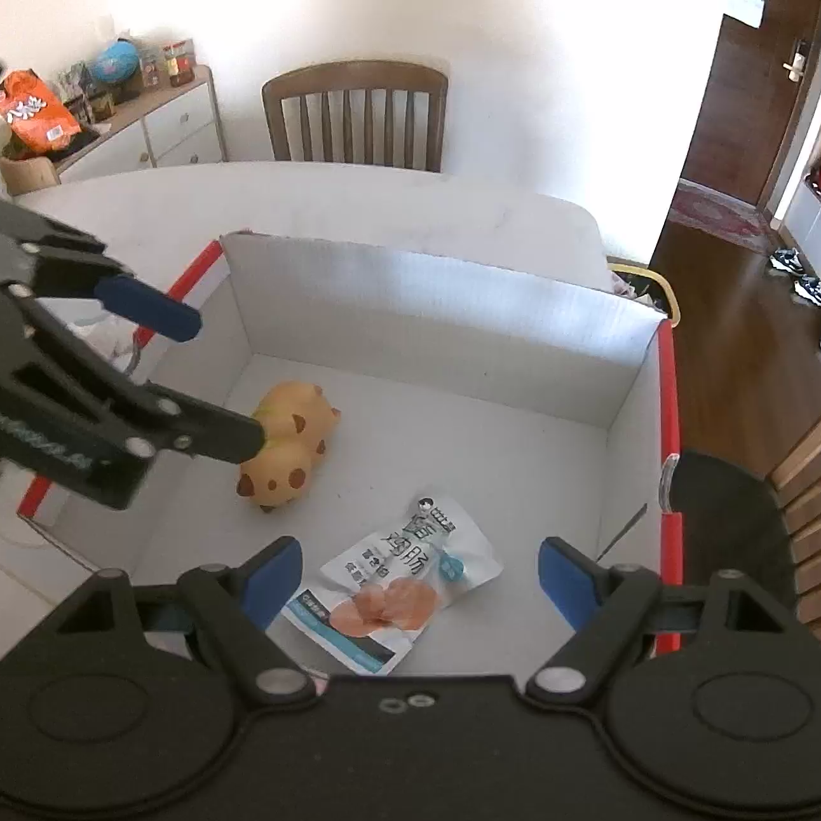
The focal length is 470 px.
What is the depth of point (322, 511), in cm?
28.0
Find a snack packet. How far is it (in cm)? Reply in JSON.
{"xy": [367, 606], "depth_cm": 23.5}
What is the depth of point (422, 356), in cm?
30.8
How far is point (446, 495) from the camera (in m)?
0.29
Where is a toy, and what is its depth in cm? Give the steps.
Position in the image: (297, 417)
Opposite edges: (260, 507), (309, 383)
Size in the image = √((309 − 260)² + (507 − 383)²) = 133 px
Actual size ≈ 7.7 cm
Distance from the camera = focal length × actual size / size in the image = 470 × 7.7 / 133 = 27.2 cm
